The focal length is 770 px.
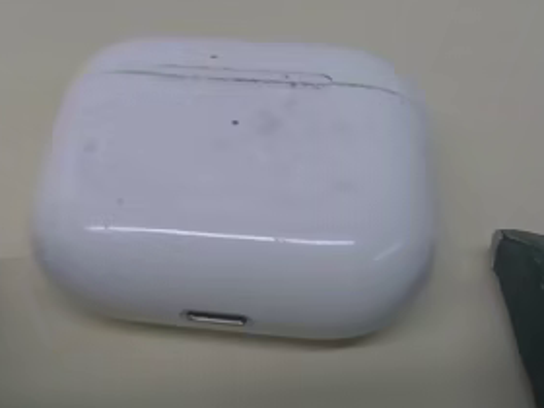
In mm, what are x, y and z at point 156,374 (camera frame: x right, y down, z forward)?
(-16, 23, 102)

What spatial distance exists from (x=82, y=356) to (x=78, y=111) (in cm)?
3.3

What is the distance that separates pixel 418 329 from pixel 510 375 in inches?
0.51

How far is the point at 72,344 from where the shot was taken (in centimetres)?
10.2

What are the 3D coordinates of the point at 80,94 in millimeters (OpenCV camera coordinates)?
(-27, -15, 104)

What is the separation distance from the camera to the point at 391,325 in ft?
0.355

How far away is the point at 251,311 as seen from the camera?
0.308ft

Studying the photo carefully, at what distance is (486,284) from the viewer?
11.3 cm

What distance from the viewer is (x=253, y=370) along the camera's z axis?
4.06 inches

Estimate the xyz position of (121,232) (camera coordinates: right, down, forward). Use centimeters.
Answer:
(-1.8, 0.3, 9.1)

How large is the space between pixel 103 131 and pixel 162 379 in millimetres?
34

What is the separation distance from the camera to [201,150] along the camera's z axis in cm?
9.8

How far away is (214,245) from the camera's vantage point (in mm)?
91

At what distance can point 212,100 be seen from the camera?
0.103 metres

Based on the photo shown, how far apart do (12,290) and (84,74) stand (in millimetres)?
33

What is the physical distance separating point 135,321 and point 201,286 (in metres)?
0.018

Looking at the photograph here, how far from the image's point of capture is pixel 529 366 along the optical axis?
0.304 feet
